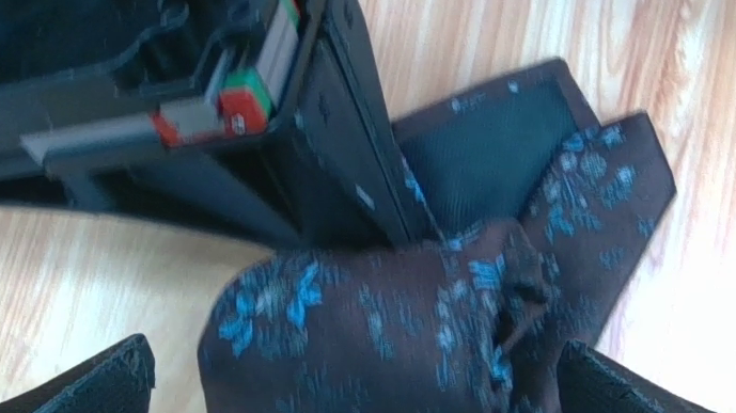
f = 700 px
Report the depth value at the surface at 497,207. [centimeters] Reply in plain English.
The camera is separated from the surface at 497,207 by 18.7 centimeters.
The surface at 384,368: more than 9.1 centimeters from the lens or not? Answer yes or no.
Yes
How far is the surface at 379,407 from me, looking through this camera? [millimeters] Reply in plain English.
From the viewpoint of this photo, the surface at 379,407 is 139 millimeters away.
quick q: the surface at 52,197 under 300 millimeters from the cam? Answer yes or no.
Yes
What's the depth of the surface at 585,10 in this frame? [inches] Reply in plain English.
From the viewpoint of this photo, the surface at 585,10 is 8.6 inches away.
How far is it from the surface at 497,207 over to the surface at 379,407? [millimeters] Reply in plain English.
The direct distance between the surface at 497,207 and the surface at 379,407 works out to 70 millimeters.
